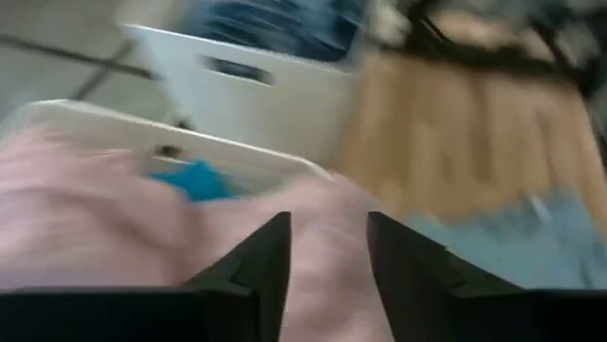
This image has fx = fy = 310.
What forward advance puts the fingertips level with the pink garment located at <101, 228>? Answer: About 101 mm
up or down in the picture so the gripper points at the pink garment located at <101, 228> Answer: Down
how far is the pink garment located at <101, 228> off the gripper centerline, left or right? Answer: 162 mm to the left
